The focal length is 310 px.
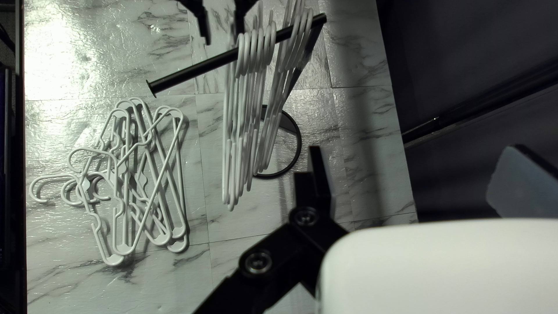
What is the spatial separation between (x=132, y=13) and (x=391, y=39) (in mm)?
691

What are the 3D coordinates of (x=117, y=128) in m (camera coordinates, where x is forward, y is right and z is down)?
(0.596, -0.314, -0.062)

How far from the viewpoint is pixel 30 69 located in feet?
1.919

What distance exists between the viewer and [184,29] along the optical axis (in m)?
0.666

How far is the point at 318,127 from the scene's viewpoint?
696 mm

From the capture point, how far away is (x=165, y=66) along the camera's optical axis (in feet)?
2.110

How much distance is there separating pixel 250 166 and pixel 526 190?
1.053ft

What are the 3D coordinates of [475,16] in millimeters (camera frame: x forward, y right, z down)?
(646, 408, -302)

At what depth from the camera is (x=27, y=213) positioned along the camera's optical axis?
21.35 inches

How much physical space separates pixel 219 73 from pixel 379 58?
394mm

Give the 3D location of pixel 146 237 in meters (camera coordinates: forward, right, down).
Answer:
(0.577, -0.250, 0.145)

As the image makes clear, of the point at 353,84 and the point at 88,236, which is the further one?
the point at 353,84

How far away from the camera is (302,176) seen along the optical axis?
133 mm

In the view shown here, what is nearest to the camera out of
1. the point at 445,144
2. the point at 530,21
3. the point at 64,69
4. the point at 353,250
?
the point at 353,250

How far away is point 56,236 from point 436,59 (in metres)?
0.896

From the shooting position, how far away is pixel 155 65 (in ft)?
2.096

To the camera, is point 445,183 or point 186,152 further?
point 445,183

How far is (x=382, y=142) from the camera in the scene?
722 millimetres

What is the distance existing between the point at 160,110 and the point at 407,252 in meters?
0.627

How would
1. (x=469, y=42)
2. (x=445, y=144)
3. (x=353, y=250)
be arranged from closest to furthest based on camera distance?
(x=353, y=250), (x=469, y=42), (x=445, y=144)

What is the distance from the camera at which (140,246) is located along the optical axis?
1.881 ft

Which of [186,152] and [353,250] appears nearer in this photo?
[353,250]

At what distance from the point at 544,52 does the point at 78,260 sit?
35.04 inches
